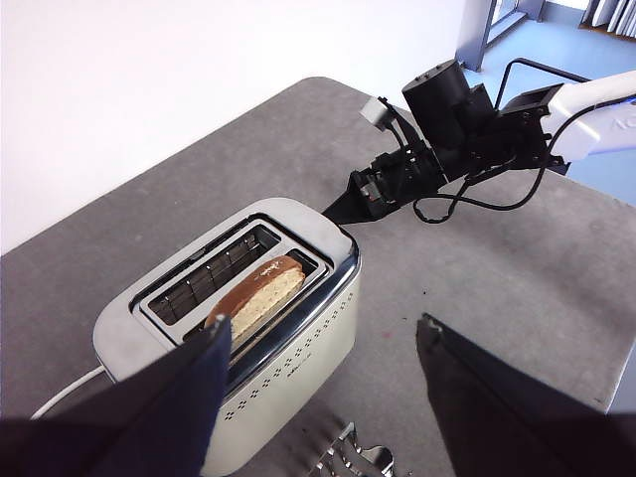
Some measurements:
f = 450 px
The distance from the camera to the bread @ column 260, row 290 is 375 millimetres.
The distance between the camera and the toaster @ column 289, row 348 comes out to 402 millimetres.
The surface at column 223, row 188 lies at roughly 794 millimetres from the camera.
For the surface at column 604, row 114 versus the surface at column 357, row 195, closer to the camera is the surface at column 604, row 114.
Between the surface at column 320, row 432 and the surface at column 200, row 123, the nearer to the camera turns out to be the surface at column 320, row 432.
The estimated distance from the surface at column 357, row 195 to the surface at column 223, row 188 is 313 millimetres.
